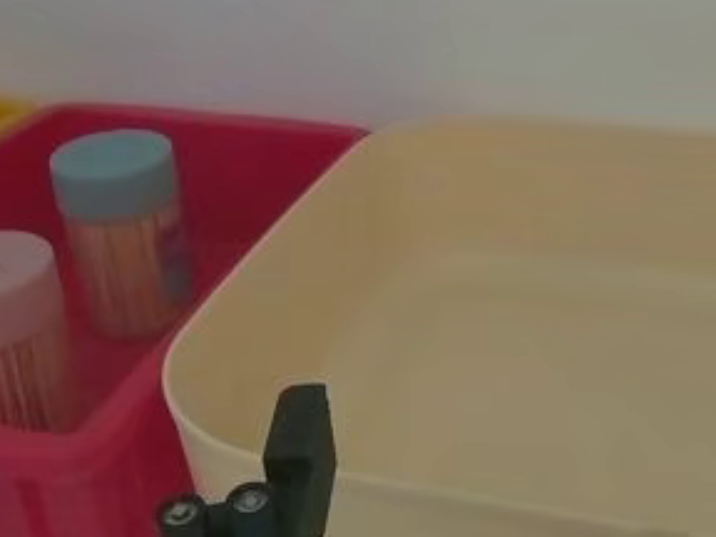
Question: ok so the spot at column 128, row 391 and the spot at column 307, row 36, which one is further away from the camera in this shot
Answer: the spot at column 307, row 36

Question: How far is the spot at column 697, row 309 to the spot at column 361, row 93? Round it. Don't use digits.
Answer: nineteen centimetres

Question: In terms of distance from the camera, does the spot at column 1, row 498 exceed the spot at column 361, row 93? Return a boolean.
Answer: false

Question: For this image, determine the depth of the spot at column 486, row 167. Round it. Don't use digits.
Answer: forty-six centimetres

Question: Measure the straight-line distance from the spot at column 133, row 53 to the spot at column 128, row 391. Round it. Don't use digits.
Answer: twenty-six centimetres

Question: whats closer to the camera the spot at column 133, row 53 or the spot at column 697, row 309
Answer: the spot at column 697, row 309

